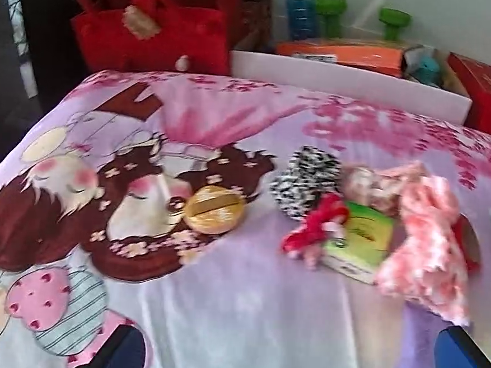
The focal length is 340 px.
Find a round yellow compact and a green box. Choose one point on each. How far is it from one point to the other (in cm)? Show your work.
Round yellow compact: at (214, 210), depth ~ 28.2 cm
Green box: at (358, 240), depth ~ 26.8 cm
Difference across the image ~ 11.9 cm
Depth difference = 28.2 - 26.8 = 1.4 cm
Total distance = sqrt(difference across the image**2 + depth difference**2) = sqrt(11.9**2 + 1.4**2) = 12.0 cm
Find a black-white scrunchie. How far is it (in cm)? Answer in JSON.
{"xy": [305, 178], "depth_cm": 27.4}
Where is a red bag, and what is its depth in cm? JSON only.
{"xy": [149, 19], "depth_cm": 43.6}
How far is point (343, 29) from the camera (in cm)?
71.3
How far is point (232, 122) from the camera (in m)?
0.407
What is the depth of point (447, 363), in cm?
9.7
